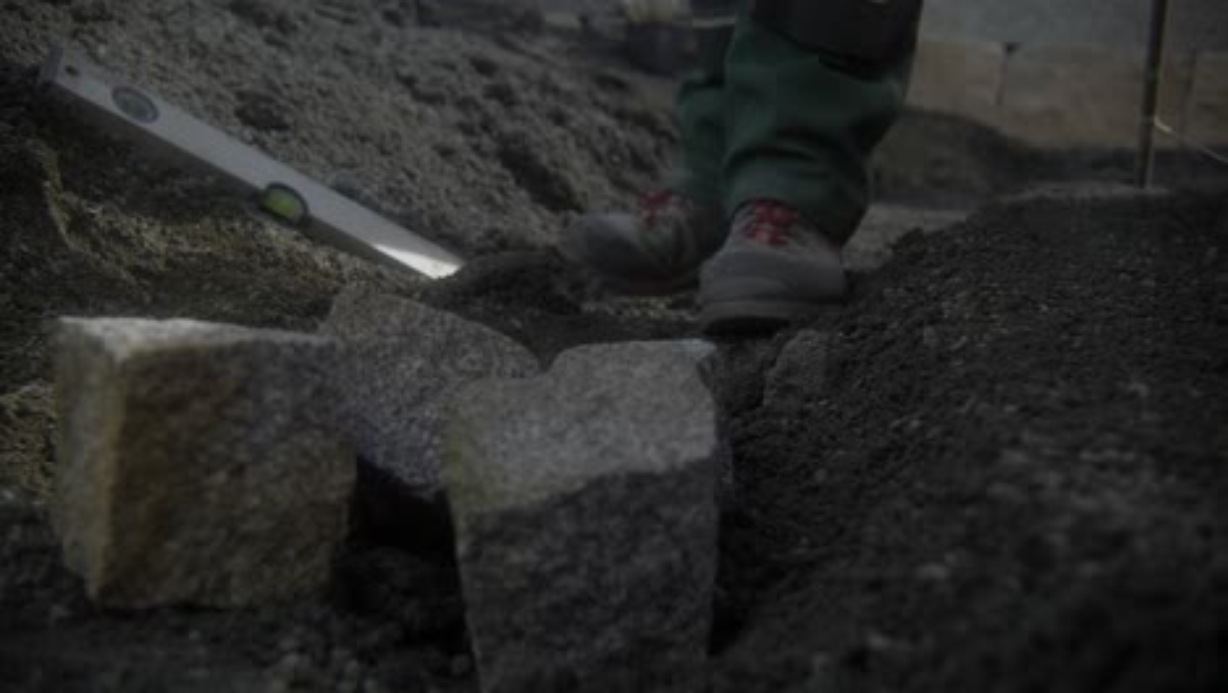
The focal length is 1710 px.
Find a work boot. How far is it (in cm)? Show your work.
Pixel: (646, 245)
Edge pixels: (565, 255), (728, 229)
Size in the image = sqrt((728 - 565)**2 + (255 - 229)**2) = 165 px
Real size ~ 22.5 cm
Distance from the camera = focal length * real size / size in the image = 1710 * 22.5 / 165 = 233.2 cm
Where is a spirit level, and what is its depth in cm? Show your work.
Pixel: (242, 169)
Edge pixels: (48, 64), (447, 274)
Size in the image = sqrt((447 - 48)**2 + (274 - 64)**2) = 451 px
Real size ~ 59.5 cm
Distance from the camera = focal length * real size / size in the image = 1710 * 59.5 / 451 = 225.6 cm
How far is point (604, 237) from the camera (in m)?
2.311
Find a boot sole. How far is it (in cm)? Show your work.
Pixel: (759, 316)
Edge pixels: (701, 321), (838, 308)
Size in the image = sqrt((838 - 701)**2 + (321 - 308)**2) = 138 px
Real size ~ 16.4 cm
Distance from the camera = focal length * real size / size in the image = 1710 * 16.4 / 138 = 203.2 cm
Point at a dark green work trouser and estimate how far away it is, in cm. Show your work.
Pixel: (783, 127)
Edge pixels: (678, 111), (880, 137)
Size in the image = sqrt((880 - 678)**2 + (137 - 111)**2) = 204 px
Real size ~ 25.2 cm
Distance from the camera = focal length * real size / size in the image = 1710 * 25.2 / 204 = 211.2 cm
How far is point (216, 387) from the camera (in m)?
1.485
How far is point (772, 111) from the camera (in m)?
2.102
